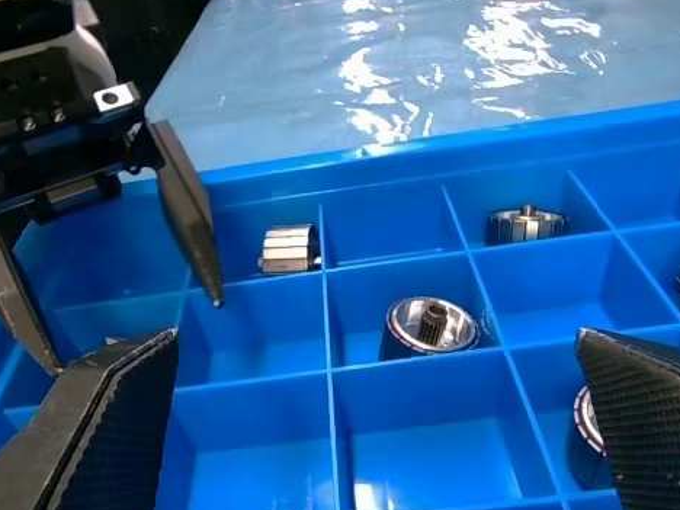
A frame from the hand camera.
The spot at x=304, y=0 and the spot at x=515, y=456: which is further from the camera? Measured from the camera, the farther of the spot at x=304, y=0 and the spot at x=515, y=456 is the spot at x=304, y=0.
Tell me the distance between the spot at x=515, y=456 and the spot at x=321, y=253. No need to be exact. Taking depth into account, the spot at x=515, y=456 and the spot at x=321, y=253 are 4 inches apart.
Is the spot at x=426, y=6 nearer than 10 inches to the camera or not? nope
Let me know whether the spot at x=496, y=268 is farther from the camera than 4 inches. yep
